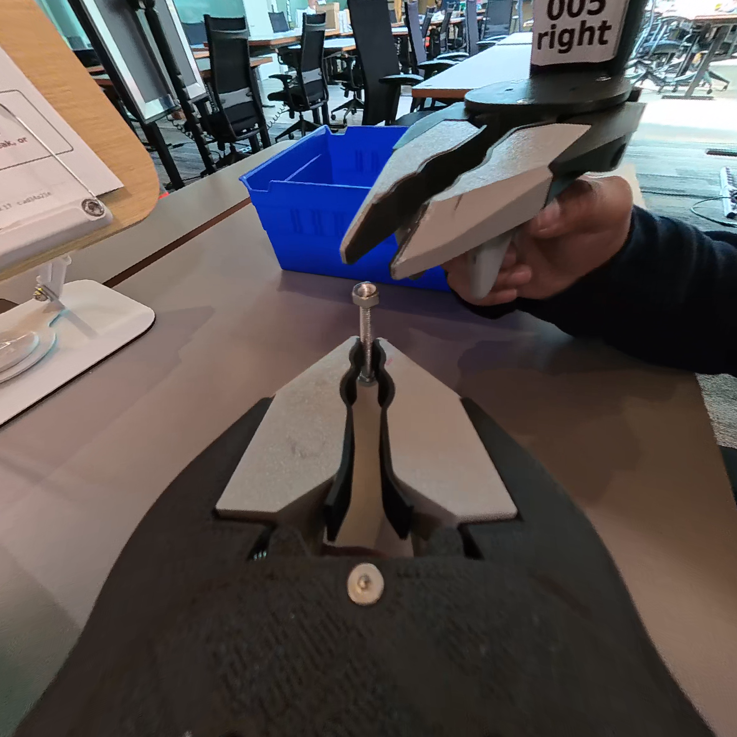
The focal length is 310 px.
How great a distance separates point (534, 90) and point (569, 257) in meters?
0.089

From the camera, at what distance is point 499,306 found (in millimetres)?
223

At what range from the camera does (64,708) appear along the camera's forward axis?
41 millimetres

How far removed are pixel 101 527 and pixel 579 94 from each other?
1.110ft

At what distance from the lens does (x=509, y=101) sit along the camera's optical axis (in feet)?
0.464

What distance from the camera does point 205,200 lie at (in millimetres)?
539

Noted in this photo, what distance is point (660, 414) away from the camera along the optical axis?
223 mm

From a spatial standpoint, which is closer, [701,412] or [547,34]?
[547,34]

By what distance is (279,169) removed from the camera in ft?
1.141

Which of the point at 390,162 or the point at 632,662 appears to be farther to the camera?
the point at 390,162

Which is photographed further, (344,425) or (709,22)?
(709,22)

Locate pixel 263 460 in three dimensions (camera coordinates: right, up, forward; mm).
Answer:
(-26, -22, 75)

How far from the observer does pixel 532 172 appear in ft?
0.342

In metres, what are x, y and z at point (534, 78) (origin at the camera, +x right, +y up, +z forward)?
(0.087, 0.152, 0.162)

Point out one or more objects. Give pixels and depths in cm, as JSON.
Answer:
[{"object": "bolt", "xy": [365, 319], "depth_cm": 12.0}, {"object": "grey table", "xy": [199, 359], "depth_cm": 28.2}, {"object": "blue bin", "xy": [315, 207], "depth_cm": 29.4}]

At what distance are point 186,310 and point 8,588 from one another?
243 millimetres

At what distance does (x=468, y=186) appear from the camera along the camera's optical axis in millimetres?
104

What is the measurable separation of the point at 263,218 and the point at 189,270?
13.5 centimetres
